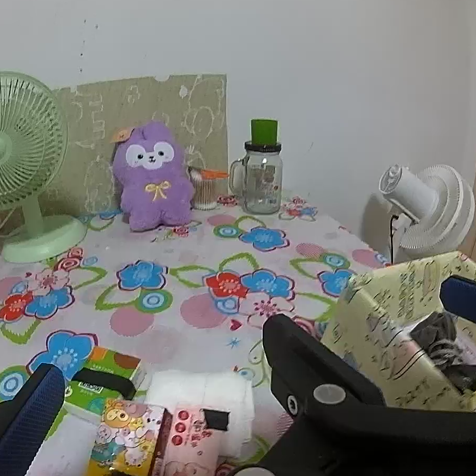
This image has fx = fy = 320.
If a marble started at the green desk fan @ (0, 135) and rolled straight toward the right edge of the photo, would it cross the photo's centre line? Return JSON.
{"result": "yes"}
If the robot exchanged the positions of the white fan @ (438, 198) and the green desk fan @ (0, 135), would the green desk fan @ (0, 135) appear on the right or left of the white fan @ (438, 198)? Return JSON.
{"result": "right"}
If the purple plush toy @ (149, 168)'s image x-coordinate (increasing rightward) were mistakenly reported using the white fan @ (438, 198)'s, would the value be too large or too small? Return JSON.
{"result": "too large"}
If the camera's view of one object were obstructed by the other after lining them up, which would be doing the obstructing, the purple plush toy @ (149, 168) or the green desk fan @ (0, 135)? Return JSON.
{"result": "the green desk fan"}
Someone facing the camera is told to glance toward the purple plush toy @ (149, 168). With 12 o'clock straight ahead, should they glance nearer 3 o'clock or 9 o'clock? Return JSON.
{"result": "3 o'clock"}
